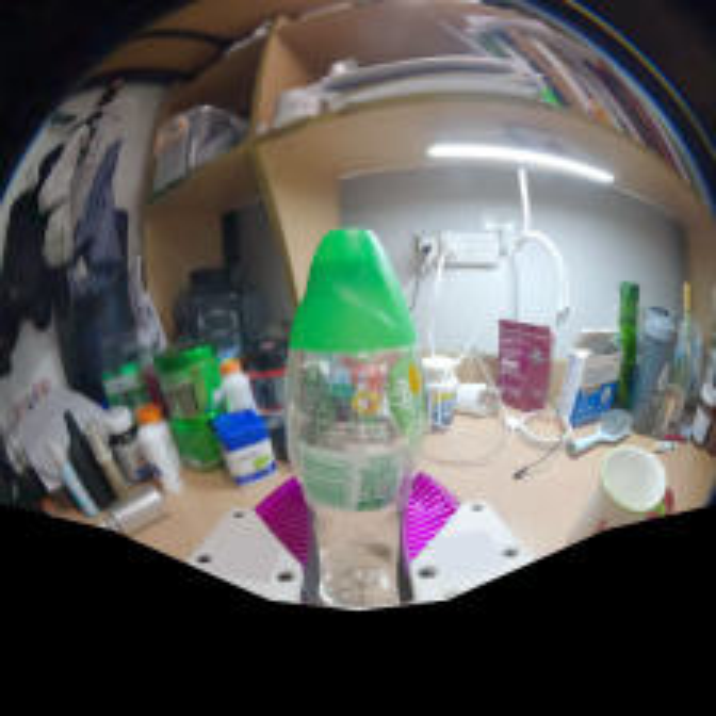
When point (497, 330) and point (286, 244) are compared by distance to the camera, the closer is point (286, 244).
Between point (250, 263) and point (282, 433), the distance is 22.3 inches.
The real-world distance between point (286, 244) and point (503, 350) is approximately 15.7 inches.
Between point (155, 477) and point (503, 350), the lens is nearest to point (155, 477).
